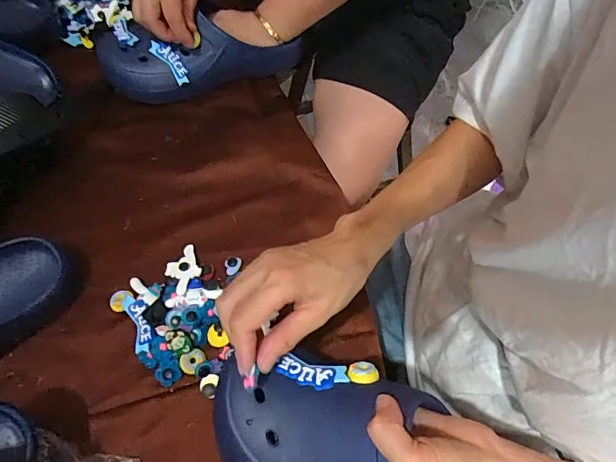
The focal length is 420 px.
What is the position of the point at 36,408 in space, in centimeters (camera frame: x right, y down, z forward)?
(-25.7, 16.7, 39.5)

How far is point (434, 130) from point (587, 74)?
124.6cm

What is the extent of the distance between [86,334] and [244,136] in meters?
0.292

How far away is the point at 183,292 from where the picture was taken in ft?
1.418

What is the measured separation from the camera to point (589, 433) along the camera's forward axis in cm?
23.6

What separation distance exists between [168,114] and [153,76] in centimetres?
5.1

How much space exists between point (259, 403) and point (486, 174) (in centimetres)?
29.1

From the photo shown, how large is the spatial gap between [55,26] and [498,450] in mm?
791

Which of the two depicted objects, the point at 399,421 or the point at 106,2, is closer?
the point at 399,421

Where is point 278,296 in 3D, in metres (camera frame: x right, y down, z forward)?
(-0.020, 0.045, 0.290)

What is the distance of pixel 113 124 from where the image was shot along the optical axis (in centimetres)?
56.6

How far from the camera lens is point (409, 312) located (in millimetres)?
506

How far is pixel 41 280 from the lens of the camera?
43.4 cm

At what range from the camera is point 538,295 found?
0.882 feet

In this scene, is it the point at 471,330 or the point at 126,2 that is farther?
the point at 126,2

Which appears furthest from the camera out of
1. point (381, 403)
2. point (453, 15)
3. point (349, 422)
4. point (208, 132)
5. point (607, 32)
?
point (453, 15)

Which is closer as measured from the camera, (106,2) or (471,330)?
(471,330)

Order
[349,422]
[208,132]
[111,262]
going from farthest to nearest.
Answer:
[208,132]
[111,262]
[349,422]

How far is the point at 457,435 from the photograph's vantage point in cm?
28.1

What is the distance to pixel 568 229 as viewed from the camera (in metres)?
0.225

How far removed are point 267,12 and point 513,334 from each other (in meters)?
0.494

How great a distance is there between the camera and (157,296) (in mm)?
434

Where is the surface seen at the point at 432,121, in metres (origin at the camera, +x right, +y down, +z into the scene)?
(0.428, -0.374, 1.430)
